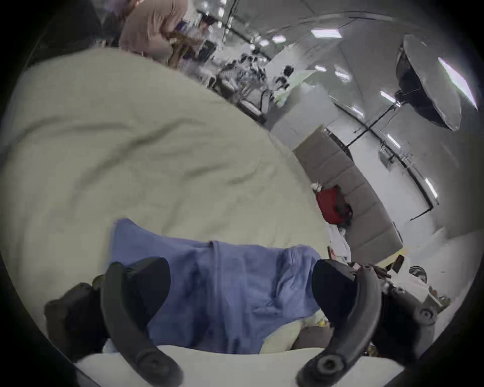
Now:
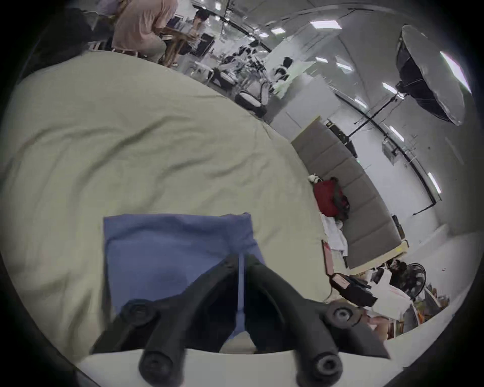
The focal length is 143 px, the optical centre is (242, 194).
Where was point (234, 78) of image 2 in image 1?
[234, 85]
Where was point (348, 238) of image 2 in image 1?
[351, 244]
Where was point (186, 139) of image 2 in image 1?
[201, 144]
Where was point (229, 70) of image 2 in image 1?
[230, 78]
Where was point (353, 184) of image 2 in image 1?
[355, 191]
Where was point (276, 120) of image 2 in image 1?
[275, 129]
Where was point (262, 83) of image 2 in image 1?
[263, 91]
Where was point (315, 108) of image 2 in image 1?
[314, 117]
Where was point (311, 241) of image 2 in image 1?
[319, 248]
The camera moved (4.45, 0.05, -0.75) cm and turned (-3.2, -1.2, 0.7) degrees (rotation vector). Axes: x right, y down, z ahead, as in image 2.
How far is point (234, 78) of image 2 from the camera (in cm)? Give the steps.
Same point in image 1: (234, 85)
Lens distortion: too large to triangulate
Estimated depth ≈ 283.5 cm
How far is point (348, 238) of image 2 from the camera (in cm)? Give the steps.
Same point in image 1: (351, 244)
Lens distortion: too large to triangulate
Estimated depth ≈ 68.4 cm
